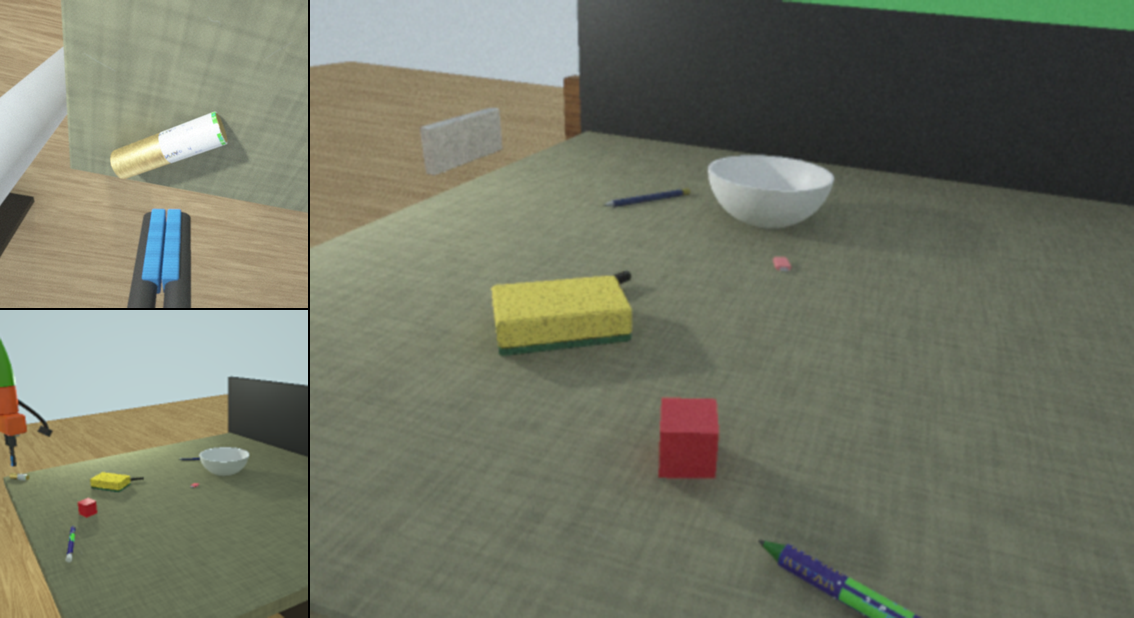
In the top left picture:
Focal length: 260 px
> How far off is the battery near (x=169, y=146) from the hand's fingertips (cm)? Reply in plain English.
roughly 3.6 centimetres
